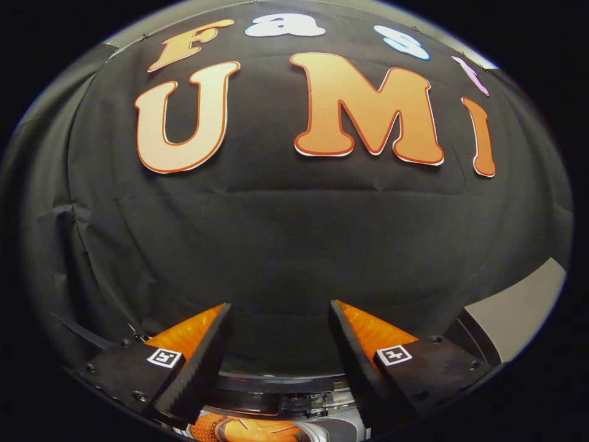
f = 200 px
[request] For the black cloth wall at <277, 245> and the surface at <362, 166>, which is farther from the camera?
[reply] The black cloth wall at <277, 245> is further away.
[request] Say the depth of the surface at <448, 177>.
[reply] About 39.1 centimetres.
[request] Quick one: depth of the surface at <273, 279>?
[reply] The camera is 49.5 centimetres from the surface at <273, 279>.
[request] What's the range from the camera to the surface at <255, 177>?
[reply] Its depth is about 41.0 centimetres.
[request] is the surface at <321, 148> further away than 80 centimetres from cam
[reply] No
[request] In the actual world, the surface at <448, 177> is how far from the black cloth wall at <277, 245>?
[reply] approx 48.1 centimetres
